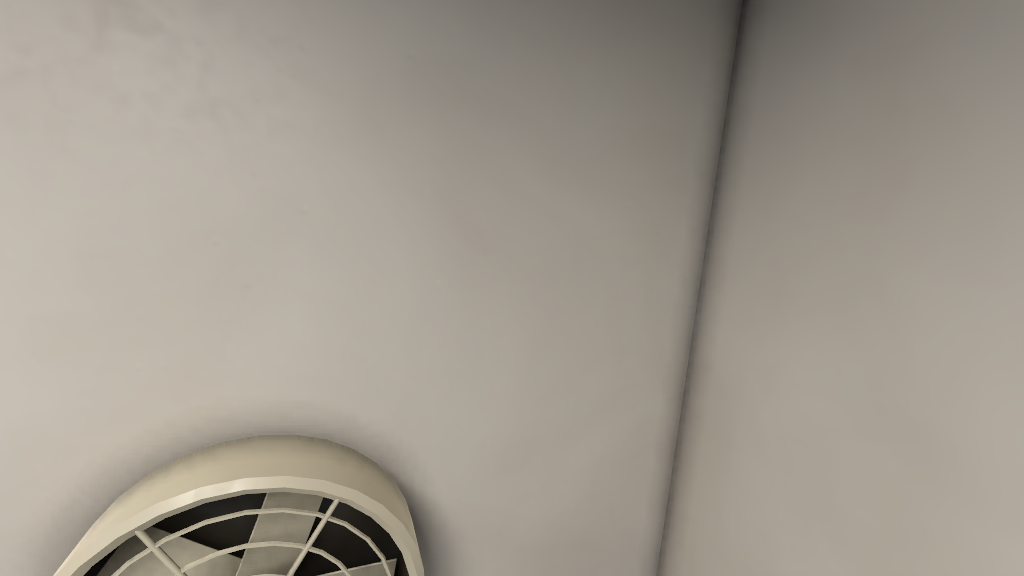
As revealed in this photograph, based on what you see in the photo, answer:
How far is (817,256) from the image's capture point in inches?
17.22

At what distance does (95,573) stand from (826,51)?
83.8 centimetres

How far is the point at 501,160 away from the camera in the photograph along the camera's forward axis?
44.3 centimetres

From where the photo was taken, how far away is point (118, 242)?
338 mm

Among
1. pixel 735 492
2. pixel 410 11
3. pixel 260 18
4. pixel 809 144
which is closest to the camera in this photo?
pixel 260 18

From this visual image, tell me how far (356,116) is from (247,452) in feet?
1.03

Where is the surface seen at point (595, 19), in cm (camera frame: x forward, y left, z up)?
(45.6, -8.9, 28.7)

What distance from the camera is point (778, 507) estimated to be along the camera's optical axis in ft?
1.54

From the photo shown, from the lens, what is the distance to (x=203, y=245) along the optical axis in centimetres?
36.0

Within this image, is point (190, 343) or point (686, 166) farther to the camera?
point (686, 166)

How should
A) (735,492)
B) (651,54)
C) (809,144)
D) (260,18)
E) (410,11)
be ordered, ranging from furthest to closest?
(735,492), (651,54), (809,144), (410,11), (260,18)

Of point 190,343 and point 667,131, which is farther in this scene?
point 667,131

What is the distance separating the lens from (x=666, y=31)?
49.0 cm

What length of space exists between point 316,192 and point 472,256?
6.25 inches

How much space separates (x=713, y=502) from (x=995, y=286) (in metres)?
0.38

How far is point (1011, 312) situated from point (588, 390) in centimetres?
36.7

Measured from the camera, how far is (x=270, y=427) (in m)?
0.40

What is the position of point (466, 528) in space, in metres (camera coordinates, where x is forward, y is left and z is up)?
(0.503, 0.054, -0.284)

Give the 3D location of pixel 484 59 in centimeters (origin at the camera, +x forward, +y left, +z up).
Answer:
(42.0, 2.7, 22.5)

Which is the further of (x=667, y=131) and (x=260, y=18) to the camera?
(x=667, y=131)

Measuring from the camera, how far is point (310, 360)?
1.335 feet

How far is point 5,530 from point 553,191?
1.836ft

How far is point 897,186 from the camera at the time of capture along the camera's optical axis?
1.233 ft
